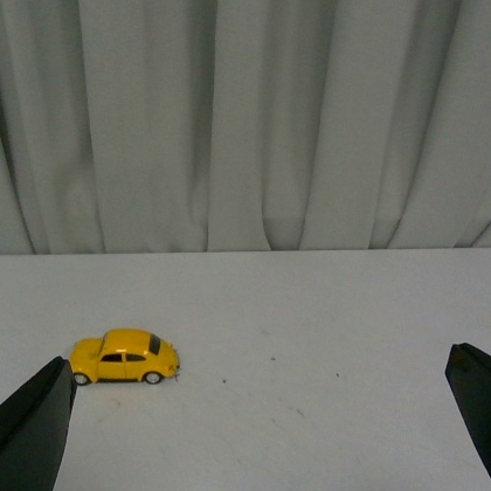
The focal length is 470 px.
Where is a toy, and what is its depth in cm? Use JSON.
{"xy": [130, 354], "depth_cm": 40.4}
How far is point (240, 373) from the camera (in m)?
0.447
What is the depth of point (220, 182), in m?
0.573
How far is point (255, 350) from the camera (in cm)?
47.7
